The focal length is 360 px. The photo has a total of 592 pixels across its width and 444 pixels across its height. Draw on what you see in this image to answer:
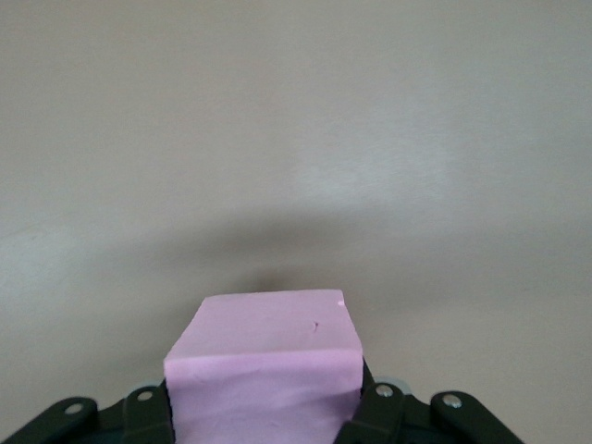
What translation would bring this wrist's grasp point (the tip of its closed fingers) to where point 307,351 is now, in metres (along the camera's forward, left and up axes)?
(-0.041, -0.014, 0.016)

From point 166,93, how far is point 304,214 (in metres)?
0.151

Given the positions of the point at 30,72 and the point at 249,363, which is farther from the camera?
the point at 30,72

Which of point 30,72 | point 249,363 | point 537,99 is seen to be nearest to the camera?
point 249,363

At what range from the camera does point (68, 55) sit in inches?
11.69

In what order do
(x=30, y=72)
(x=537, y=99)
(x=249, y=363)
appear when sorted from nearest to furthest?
(x=249, y=363) → (x=537, y=99) → (x=30, y=72)

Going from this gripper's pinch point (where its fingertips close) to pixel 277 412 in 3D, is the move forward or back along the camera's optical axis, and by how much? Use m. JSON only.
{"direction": "back", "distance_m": 0.039}

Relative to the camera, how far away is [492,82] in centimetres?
27.9

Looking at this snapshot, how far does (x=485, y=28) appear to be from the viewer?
0.907ft

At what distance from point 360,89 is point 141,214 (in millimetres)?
208

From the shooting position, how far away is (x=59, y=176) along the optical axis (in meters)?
0.304

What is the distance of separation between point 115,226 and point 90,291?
0.062 m

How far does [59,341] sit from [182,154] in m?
0.198

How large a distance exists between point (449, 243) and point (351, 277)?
0.084 m

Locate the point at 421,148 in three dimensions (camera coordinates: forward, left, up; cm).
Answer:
(28.7, -9.9, 6.0)

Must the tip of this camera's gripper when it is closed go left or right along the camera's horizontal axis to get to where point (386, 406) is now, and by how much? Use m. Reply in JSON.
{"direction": "right", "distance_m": 0.037}

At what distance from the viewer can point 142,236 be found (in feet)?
0.996

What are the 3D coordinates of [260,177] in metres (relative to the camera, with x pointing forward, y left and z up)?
(0.295, 0.031, 0.038)

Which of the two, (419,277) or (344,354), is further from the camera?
(419,277)

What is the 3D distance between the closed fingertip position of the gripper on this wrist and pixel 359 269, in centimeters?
14.7

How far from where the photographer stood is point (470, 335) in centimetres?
29.3

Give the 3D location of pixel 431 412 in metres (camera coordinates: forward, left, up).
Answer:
(0.105, -0.040, -0.056)

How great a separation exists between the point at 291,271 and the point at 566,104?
254mm

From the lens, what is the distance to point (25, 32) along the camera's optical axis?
298 mm

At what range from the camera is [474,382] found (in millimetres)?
296

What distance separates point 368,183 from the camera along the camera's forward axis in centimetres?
29.2

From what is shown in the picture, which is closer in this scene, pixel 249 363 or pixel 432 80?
pixel 249 363
